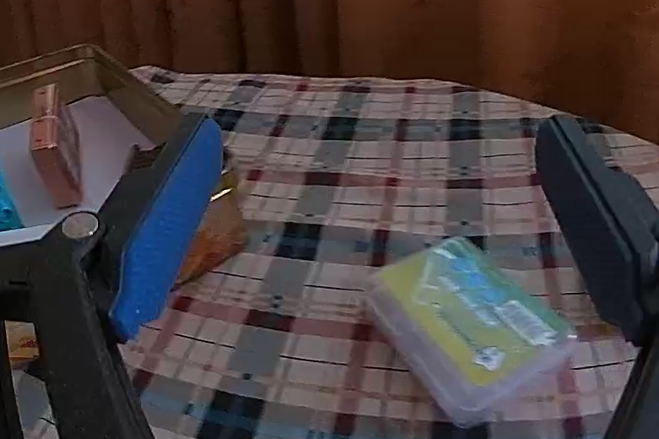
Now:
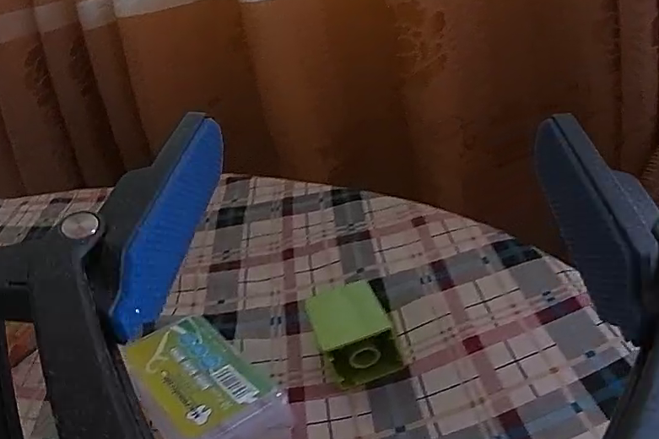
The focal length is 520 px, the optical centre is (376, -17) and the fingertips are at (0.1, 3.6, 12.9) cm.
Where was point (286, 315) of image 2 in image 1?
[540, 246]
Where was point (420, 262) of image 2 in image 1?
out of view
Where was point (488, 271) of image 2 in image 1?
out of view
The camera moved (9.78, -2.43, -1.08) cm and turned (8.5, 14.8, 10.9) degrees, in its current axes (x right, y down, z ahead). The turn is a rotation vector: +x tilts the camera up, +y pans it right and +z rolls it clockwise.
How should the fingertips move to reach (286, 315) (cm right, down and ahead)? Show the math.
Same point in image 1: (540, 246)
Lens distortion: too large to triangulate
Depth by eye: about 23.0 cm
Right of the camera: about -4.7 cm
Down from the camera: about 17.4 cm
Offset = (right, down, depth) - fingertips = (-4.7, 17.4, 23.0) - (0.1, 3.6, 12.9) = (-4.8, 13.8, 10.1) cm
Between the fingers? no
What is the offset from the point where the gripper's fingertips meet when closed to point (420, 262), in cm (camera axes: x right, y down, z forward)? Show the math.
Same point in image 1: out of view, so can't triangulate
Depth by eye: about 25.2 cm
Right of the camera: about 2.4 cm
Down from the camera: about 15.1 cm
Offset = (right, down, depth) - fingertips = (2.4, 15.1, 25.2) - (0.1, 3.6, 12.9) = (2.3, 11.5, 12.3) cm
Between the fingers? no
